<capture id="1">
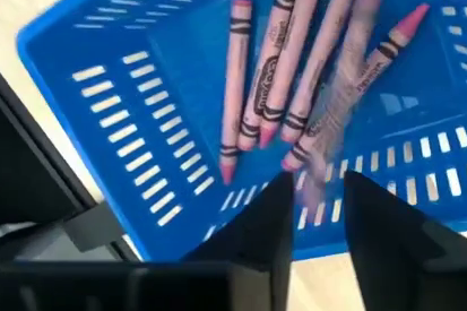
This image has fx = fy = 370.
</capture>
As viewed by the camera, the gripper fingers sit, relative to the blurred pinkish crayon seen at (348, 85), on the left.
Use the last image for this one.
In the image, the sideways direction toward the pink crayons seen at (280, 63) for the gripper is left.
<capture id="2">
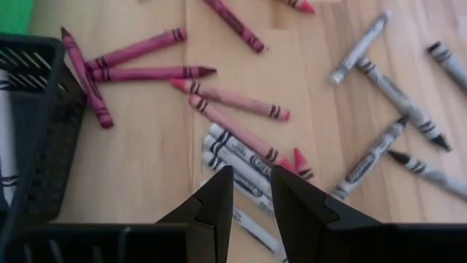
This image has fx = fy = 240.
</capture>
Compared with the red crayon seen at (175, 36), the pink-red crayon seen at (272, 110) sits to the right in the photo.
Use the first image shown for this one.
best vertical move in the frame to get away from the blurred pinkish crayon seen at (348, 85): down
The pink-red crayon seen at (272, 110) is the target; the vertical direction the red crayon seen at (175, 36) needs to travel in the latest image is down.
